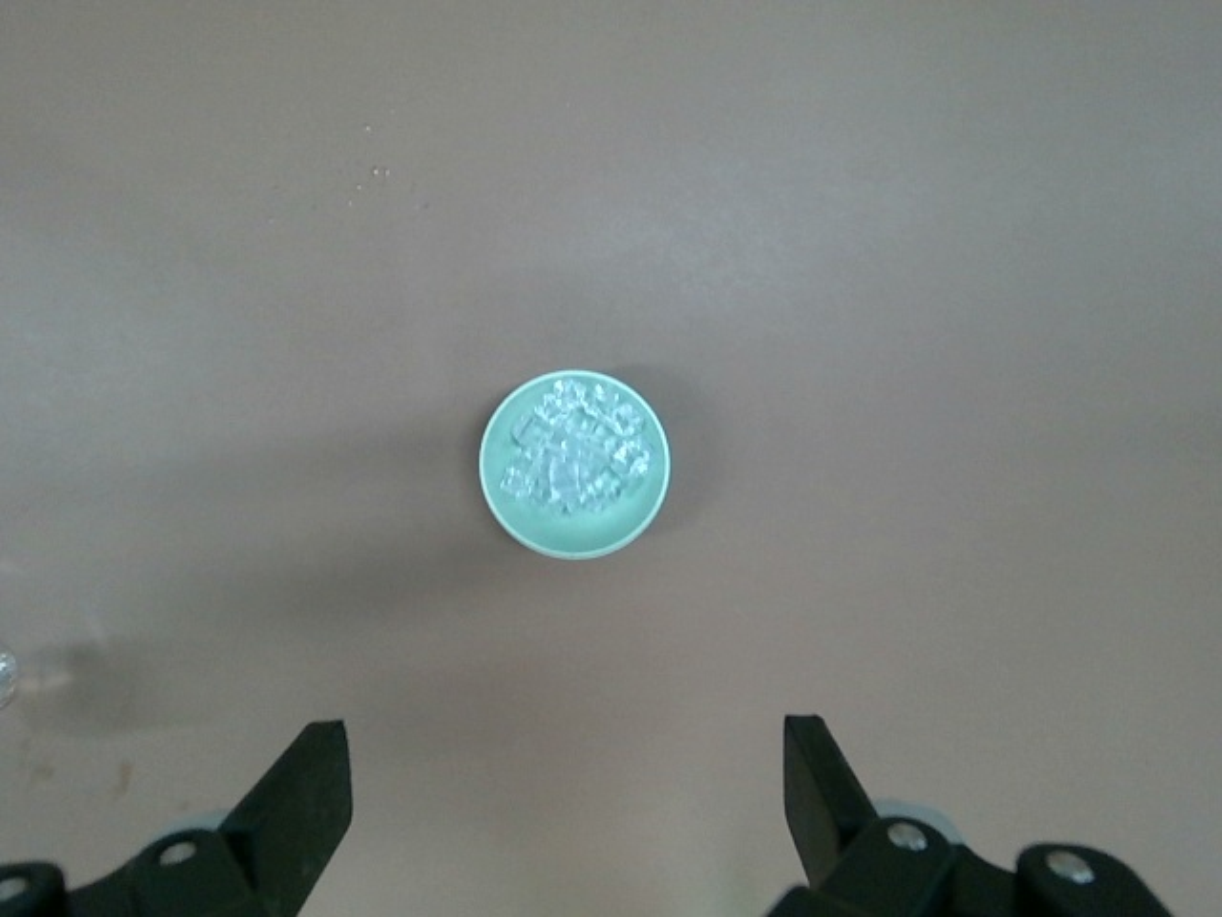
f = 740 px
Compared with 0.076 m, is the bowl @ (575,543) narrower?
A. Yes
B. No
Answer: B.
How should the ice @ (569,447) be displaced, using the camera's left/right, up/down and forward/back directions, so that it sits where the bowl @ (575,543) is?
A. right by 0.004 m; down by 0.070 m; back by 0.001 m
B. right by 0.004 m; up by 0.070 m; back by 0.001 m
Answer: A.
